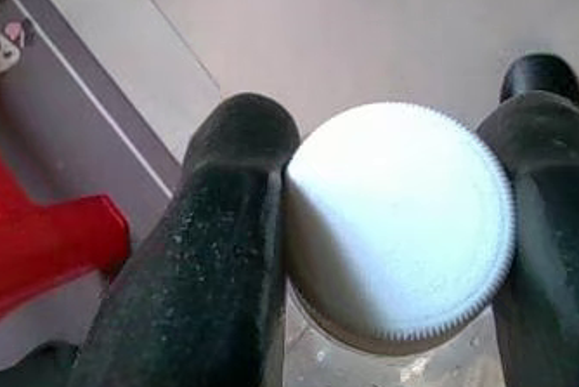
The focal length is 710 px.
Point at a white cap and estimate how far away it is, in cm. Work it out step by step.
Location: (397, 198)
Opposite edges: (399, 104), (399, 353)
Size in pixels = 353 - 104 = 249 px
Physical size ≈ 2.8 cm
Distance from the camera = focal length · physical size / size in pixels = 710 · 2.8 / 249 = 8.0 cm
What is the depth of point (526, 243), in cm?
7.5
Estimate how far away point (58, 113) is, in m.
0.719
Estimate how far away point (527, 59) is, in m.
0.618
